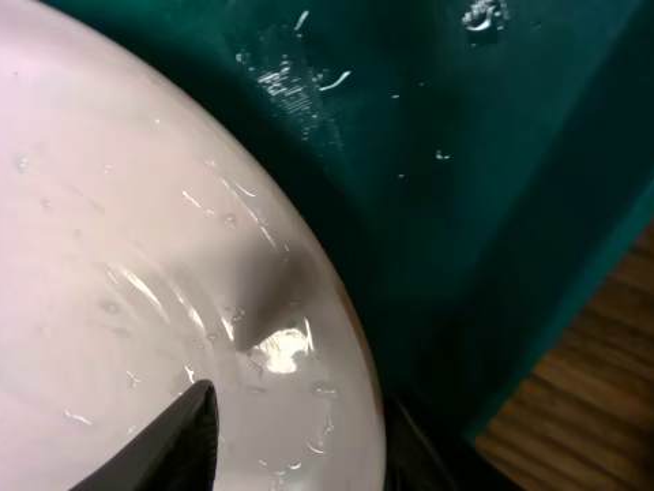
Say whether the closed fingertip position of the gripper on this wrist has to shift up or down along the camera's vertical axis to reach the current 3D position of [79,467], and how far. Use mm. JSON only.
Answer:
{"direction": "down", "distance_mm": 31}

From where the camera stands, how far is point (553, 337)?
0.10m

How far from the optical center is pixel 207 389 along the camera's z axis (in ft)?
0.29

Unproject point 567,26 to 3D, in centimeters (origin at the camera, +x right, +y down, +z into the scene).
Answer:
(4.1, -3.8, 7.8)

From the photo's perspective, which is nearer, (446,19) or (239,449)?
(446,19)

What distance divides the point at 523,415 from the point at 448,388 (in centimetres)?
2.1

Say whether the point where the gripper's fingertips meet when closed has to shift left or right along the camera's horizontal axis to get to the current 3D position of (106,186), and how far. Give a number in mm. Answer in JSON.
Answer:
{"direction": "left", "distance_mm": 42}

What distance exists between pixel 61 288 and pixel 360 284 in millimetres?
74

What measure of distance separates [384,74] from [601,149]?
0.138ft

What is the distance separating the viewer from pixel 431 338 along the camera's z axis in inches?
4.05

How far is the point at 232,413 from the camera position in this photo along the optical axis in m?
0.11

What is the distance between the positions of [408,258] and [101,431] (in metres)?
0.10

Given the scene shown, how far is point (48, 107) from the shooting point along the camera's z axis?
0.09m

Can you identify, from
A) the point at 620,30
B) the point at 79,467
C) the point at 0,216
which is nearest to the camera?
the point at 620,30

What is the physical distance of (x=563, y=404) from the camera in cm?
10.9

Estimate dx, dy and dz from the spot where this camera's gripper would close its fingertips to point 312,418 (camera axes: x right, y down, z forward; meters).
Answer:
(0.003, 0.006, 0.009)

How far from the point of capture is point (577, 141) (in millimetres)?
84

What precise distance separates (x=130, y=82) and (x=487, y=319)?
90 millimetres

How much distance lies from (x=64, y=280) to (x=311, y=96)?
0.07 m

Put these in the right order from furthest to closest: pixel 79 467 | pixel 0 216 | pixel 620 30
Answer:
pixel 79 467 > pixel 0 216 > pixel 620 30

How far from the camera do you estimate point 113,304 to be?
10.4 centimetres

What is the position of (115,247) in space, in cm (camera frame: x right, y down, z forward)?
(-4.9, 0.0, 10.0)

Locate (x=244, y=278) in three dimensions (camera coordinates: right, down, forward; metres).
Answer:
(-0.018, 0.007, 0.096)

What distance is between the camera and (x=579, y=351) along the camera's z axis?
10.3 cm

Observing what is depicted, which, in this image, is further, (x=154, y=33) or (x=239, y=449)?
(x=239, y=449)

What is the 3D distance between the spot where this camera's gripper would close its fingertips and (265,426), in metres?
0.02
